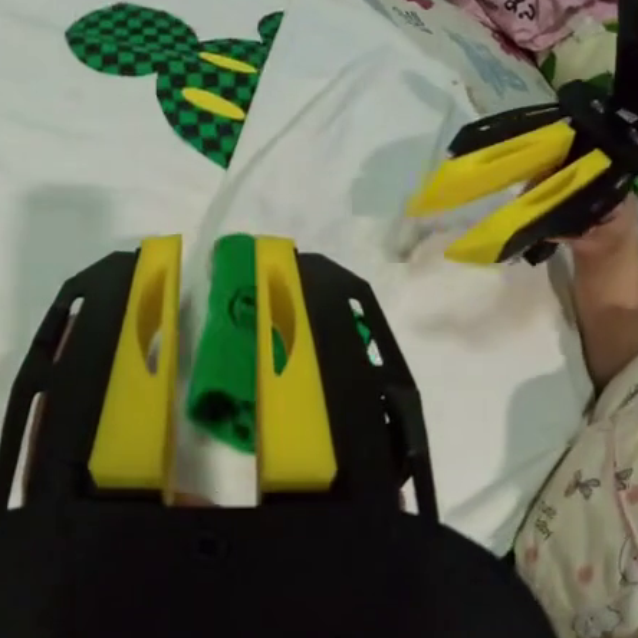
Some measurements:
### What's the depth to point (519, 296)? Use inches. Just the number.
16.5

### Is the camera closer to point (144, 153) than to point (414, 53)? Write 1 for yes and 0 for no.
1

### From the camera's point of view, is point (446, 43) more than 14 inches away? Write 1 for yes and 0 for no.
1

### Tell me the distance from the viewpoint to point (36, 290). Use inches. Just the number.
8.7

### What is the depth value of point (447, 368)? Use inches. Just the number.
13.5

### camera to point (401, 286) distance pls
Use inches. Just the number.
13.8

